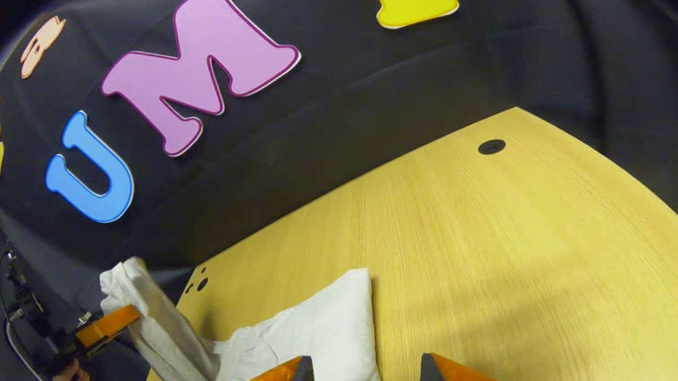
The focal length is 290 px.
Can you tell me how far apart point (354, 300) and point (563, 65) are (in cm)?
69.0

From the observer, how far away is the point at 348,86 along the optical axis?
579mm

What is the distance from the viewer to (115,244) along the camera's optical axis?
0.740 meters

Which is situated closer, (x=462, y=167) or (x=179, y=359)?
(x=179, y=359)

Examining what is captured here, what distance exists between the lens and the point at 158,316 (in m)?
0.326

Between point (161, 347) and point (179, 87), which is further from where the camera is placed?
point (179, 87)

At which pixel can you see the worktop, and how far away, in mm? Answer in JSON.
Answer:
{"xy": [547, 266], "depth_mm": 247}

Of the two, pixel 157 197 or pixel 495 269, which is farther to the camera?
pixel 157 197

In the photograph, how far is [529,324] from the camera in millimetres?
205

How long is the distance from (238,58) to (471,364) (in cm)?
67.3

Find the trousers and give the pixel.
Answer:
[323,346]

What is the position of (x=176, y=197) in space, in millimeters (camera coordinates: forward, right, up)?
(698, -445, -4)

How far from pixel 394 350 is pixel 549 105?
0.673 m

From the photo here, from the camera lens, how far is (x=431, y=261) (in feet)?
1.208

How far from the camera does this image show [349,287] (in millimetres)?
365

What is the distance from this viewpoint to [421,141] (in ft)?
2.218

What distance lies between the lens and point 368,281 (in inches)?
14.49

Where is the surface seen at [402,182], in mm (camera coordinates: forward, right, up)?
(603, 135, 22)

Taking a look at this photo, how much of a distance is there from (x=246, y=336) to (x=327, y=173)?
0.466m
